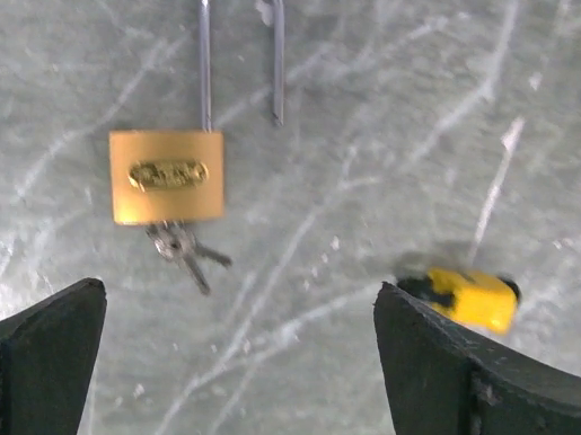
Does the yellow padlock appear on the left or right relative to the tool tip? left
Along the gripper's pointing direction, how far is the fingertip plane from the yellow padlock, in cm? 10.1
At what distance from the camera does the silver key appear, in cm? 26.7
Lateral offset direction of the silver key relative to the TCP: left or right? left
